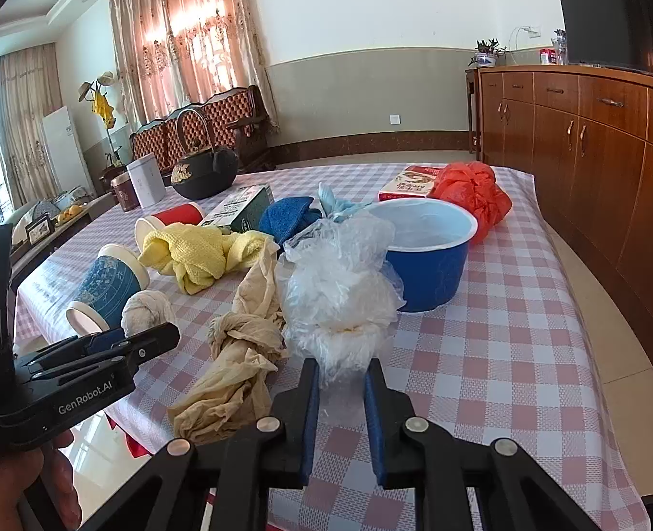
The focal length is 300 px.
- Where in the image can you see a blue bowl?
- (428, 259)
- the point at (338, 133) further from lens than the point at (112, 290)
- Yep
